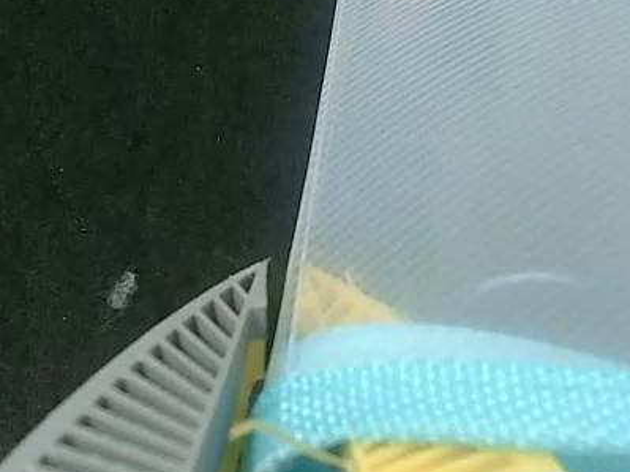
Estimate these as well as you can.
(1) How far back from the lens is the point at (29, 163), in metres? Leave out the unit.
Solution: 0.239
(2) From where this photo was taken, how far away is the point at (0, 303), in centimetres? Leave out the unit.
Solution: 23.8
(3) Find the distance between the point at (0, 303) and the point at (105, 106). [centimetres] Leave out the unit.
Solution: 7.1
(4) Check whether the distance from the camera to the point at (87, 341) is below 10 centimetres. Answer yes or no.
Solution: No.
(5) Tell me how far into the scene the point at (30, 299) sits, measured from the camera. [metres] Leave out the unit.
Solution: 0.238
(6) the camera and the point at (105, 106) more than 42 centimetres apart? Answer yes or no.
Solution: No.
